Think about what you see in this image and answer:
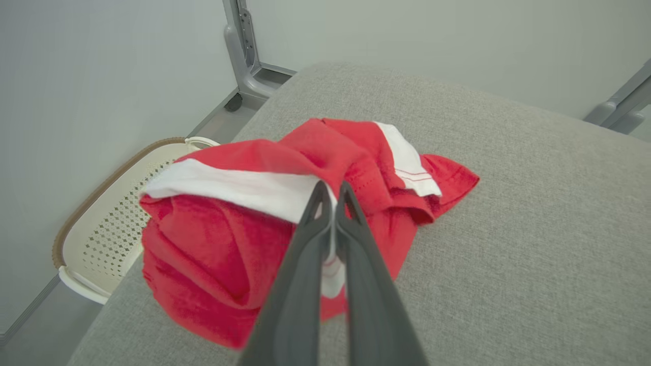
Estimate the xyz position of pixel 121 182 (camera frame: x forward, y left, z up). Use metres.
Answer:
(0.462, 0.391, -0.013)

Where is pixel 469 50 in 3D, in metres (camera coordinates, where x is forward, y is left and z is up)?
(0.580, -0.342, 0.300)

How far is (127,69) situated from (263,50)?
47.1 cm

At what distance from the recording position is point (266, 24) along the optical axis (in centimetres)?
72.9

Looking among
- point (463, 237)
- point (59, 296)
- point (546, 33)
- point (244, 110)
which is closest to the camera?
point (463, 237)

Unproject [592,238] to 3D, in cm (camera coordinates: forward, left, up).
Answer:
(18.9, -21.5, -5.1)

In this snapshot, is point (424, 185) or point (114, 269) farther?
point (114, 269)

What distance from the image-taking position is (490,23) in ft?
1.723

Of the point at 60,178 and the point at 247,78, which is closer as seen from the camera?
the point at 60,178

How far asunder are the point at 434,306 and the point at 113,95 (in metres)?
0.544

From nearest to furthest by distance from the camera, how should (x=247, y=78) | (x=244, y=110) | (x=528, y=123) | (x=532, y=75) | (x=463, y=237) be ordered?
(x=463, y=237), (x=528, y=123), (x=532, y=75), (x=247, y=78), (x=244, y=110)

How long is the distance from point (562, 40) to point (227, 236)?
732 mm

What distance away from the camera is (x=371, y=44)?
659mm

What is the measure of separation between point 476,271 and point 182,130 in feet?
2.074

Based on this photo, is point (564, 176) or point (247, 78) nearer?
point (564, 176)

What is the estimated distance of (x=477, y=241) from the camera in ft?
0.610

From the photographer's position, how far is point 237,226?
13.1 centimetres

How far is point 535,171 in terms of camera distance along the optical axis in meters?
0.229

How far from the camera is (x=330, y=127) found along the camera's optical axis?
18.9 centimetres

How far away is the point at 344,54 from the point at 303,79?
429 mm

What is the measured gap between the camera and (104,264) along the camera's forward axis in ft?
1.394

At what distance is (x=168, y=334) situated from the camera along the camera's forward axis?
0.501 ft

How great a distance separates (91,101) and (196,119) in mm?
245
